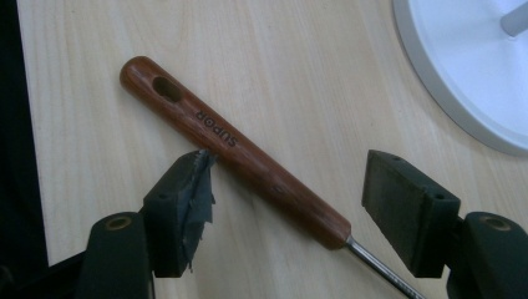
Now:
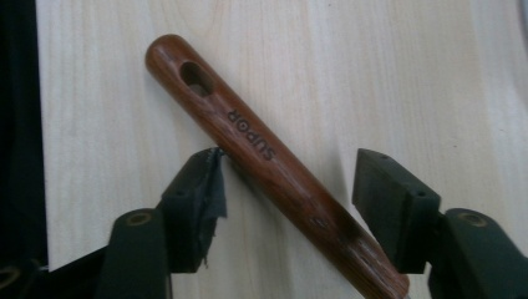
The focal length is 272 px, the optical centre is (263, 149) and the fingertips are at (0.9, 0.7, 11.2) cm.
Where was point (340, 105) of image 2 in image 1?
[287, 98]
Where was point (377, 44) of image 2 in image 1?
[308, 54]
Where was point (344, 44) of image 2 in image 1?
[283, 54]
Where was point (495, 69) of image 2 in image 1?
[388, 70]
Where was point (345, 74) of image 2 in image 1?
[287, 76]
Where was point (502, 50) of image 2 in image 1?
[390, 57]
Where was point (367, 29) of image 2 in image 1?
[299, 43]
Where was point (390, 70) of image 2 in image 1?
[319, 72]
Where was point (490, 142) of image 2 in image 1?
[393, 120]
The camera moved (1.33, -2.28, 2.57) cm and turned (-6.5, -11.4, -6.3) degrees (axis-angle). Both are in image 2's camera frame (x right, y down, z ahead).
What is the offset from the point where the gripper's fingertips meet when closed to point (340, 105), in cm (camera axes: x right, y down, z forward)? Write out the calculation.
Same point in image 1: (287, 98)
Lens distortion: small
Without the rotation = (287, 98) rotated by (6.5, 11.4, 6.3) degrees = (352, 69)
Parallax in y = 69 − 105 = -36 px
Pixels from centre = 69 − 149 = -80 px
Depth = (focal length × move down − pixels from centre × move ahead) / parallax = (272 × (-2.28) − (-80) × 2.57) / (-36) = (-620.16 − (-205.6)) / (-36) = -414.56 / (-36) = 11.5 cm
Right of the camera = (x − centre x) × depth / focal length = (340 − 263) × 11.5 / 272 = 3.3 cm
Down from the camera = (y − centre y) × depth / focal length = (105 − 149) × 11.5 / 272 = -1.9 cm
From the fingertips = (right, down, depth) − fingertips = (3.3, -1.9, 11.5) − (0.9, 0.7, 11.2) = (2.4, -2.6, 0.3) cm
Between the fingers? no
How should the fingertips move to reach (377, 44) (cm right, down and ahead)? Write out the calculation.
Same point in image 1: (308, 54)
Lens distortion: small
Without the rotation = (308, 54) rotated by (6.5, 11.4, 6.3) degrees = (383, 20)
Parallax in y = 20 − 44 = -24 px
Pixels from centre = 20 − 149 = -129 px
Depth = (focal length × move down − pixels from centre × move ahead) / parallax = (272 × (-2.28) − (-129) × 2.57) / (-24) = (-620.16 − (-331.53)) / (-24) = -288.63 / (-24) = 12.0 cm
Right of the camera = (x − centre x) × depth / focal length = (377 − 263) × 12.0 / 272 = 5.0 cm
Down from the camera = (y − centre y) × depth / focal length = (44 − 149) × 12.0 / 272 = -4.6 cm
From the fingertips = (right, down, depth) − fingertips = (5.0, -4.6, 12.0) − (0.9, 0.7, 11.2) = (4.1, -5.3, 0.8) cm
Between the fingers? no
